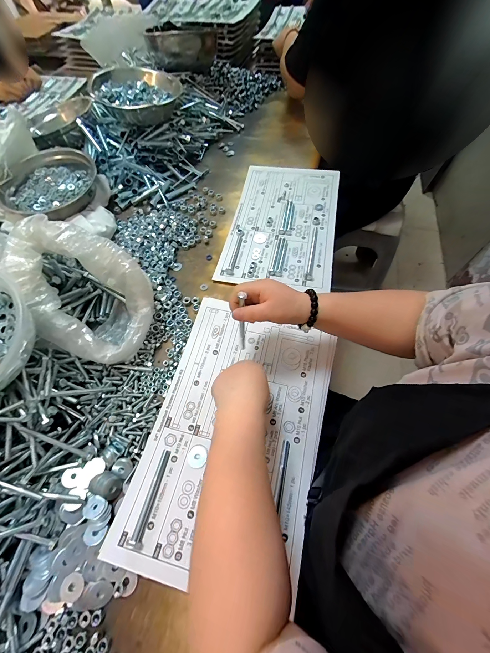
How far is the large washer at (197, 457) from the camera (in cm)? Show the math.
Endpoints: (197, 445), (197, 469)
Actual size ≈ 3.4 cm
Apparent size = 469 - 445 = 24 px
Focal length ≈ 260 px
Depth = focal length × actual size / apparent size = 260 × 3.4 / 24 = 36.8 cm
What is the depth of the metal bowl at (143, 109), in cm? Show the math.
Endpoints: (88, 85), (176, 103)
Actual size ≈ 23.8 cm
Apparent size = √((176 - 88)² + (103 - 85)²) = 90 px
Depth = focal length × actual size / apparent size = 260 × 23.8 / 90 = 68.8 cm
